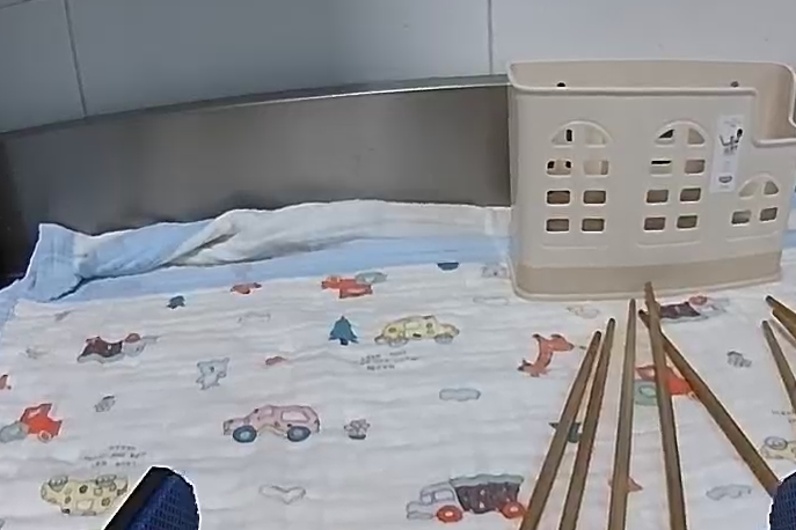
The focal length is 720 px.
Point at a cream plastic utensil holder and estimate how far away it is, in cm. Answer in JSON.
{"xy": [659, 175], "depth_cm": 42.4}
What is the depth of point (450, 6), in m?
0.51
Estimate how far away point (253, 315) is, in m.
0.46
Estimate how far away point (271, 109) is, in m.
0.50
